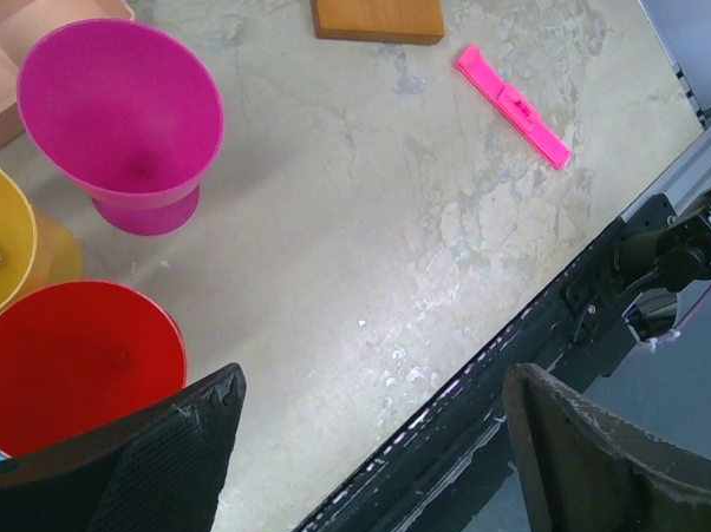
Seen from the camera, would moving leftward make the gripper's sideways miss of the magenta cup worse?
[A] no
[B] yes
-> A
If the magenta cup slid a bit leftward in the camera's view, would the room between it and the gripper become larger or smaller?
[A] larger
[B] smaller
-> A
